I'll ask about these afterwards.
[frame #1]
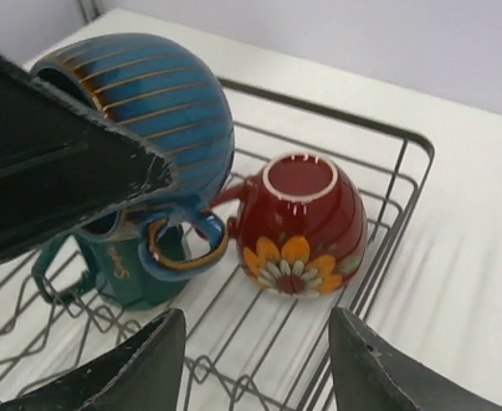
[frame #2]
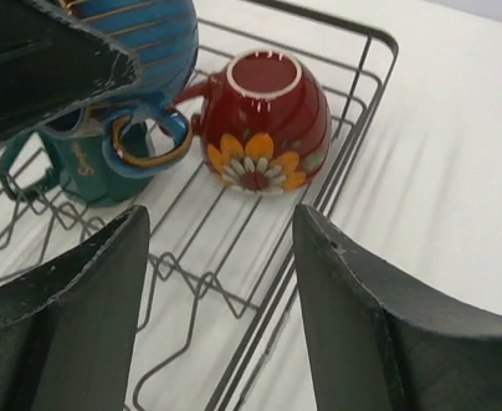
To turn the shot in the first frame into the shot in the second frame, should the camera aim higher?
no
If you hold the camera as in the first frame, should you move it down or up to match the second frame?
down
